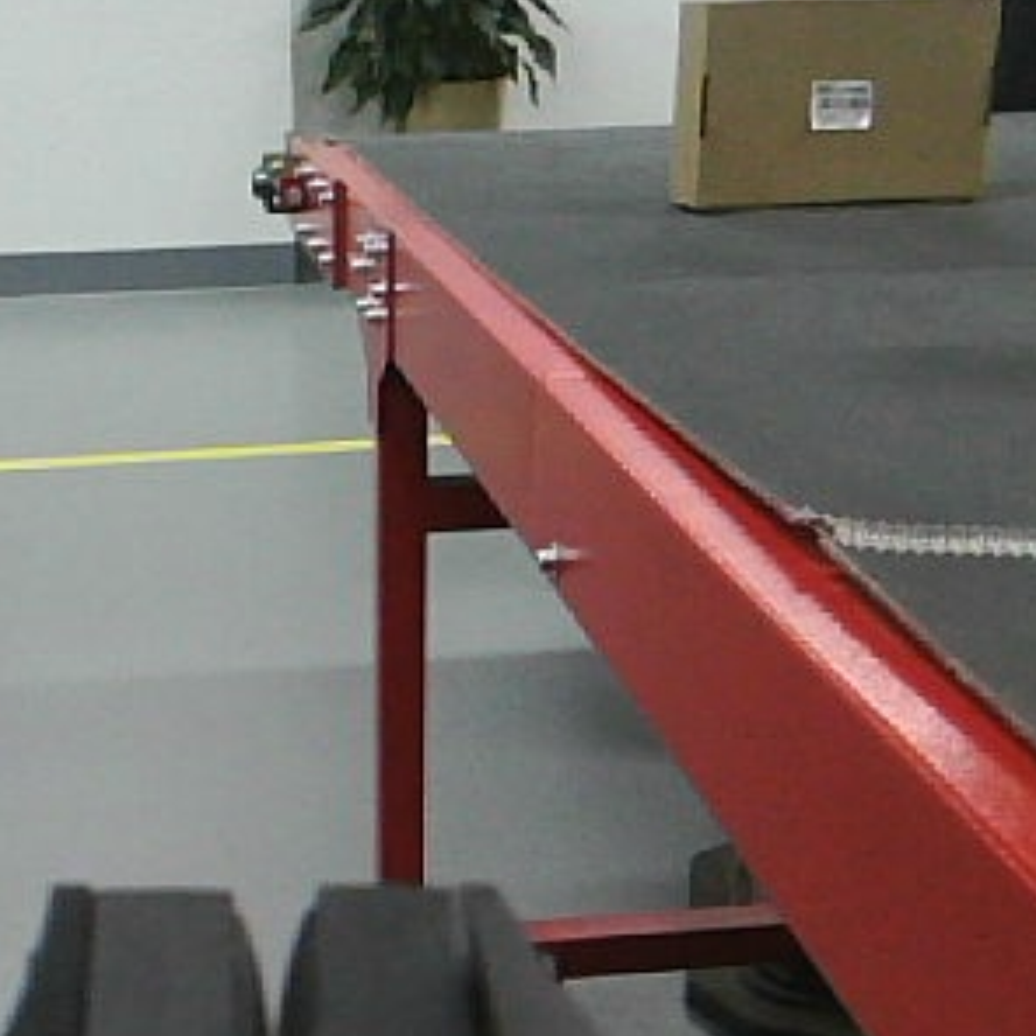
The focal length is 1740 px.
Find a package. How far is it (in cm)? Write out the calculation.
Location: (813, 99)
Edges: (678, 105), (990, 98)
Span in pixels = sqrt((990 - 678)^2 + (105 - 98)^2) = 312 px
True span ≈ 19.8 cm
Depth = focal length * true span / span in pixels = 1740 * 19.8 / 312 = 110.4 cm
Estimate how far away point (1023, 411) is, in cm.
79.6
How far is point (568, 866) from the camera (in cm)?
184.9
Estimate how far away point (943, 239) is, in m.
1.00
